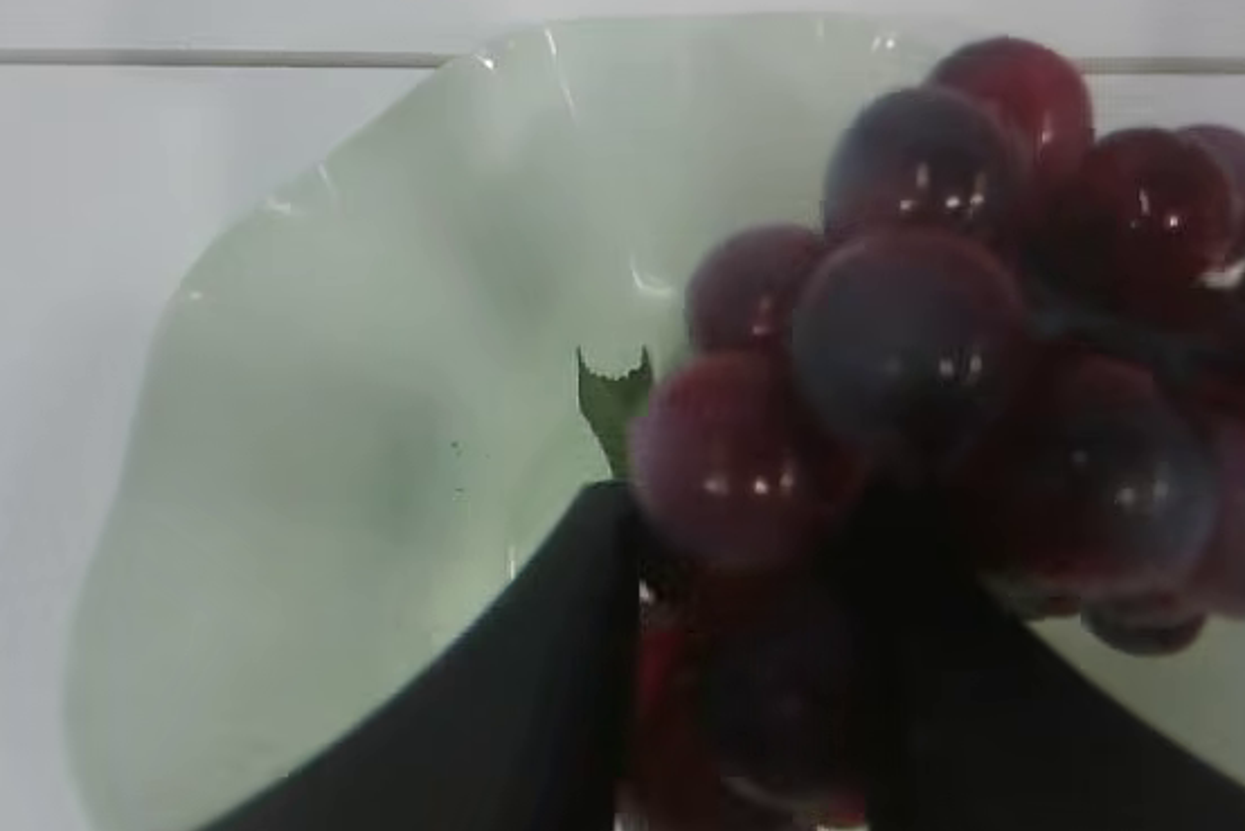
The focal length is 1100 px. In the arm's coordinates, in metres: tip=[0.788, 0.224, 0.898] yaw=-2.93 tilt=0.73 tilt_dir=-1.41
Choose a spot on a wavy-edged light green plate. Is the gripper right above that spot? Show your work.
Wavy-edged light green plate: pixel (363, 442)
Going straight down, the gripper lands at: (743, 563)
Gap right in the image ≈ -0.072 m
Gap up in the image ≈ 0.034 m
Image right, in the arm's axes = (cos(yaw), sin(yaw)) = (cos(-2.93), sin(-2.93)) = (-0.978, -0.210)
Image up, in the arm's axes = (-sin(yaw), cos(yaw)) = (0.210, -0.978)
Move = gap right × image right + gap up × image up = -0.072 × (-0.978, -0.210) + 0.034 × (0.210, -0.978) = (0.078, -0.018) m
Target = tip + move = (0.788, 0.224) + (0.078, -0.018) = (0.866, 0.206) m
Length of the move = √(0.078² + (-0.018)²) = 0.080 m
Lined up (within 0.02 m)? 0.080 ≥ 0.02, so no
